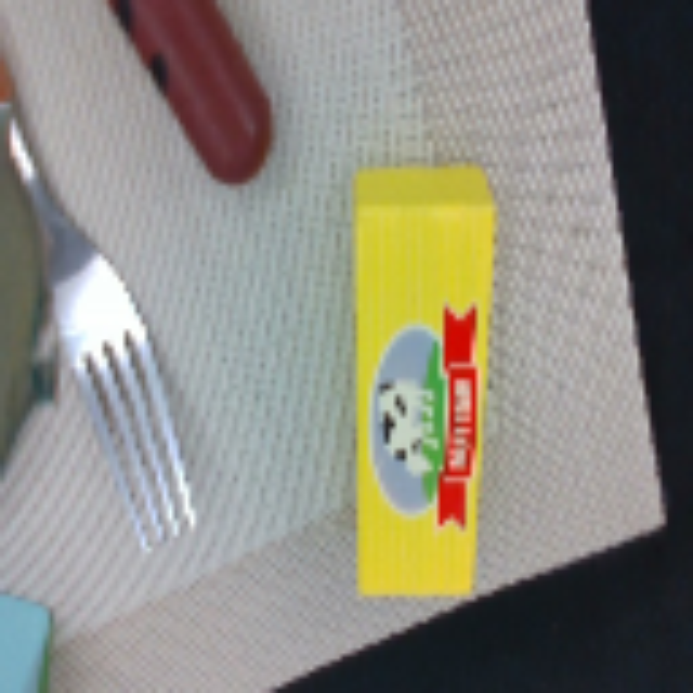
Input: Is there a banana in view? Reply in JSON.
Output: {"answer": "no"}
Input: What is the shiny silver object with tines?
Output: A fork
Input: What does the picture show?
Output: A yellow block with a cow picture, a metal fork and a red-brown sausage-like object lie on a pale woven mat over a dark surface.
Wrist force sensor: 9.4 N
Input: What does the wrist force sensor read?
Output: The wrist force sensor reads 9.4 N.
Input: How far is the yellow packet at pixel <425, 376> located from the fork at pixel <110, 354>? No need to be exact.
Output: 4 inches
